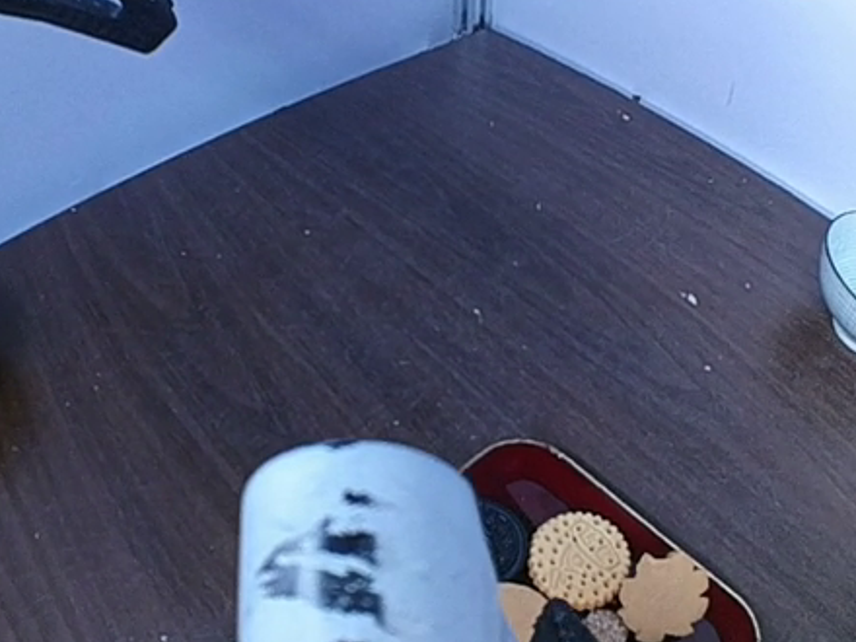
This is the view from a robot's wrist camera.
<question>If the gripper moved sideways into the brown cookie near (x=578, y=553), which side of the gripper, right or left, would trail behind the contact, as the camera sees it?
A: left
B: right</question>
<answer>A</answer>
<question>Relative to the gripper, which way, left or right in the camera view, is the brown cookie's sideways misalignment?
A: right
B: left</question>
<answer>A</answer>
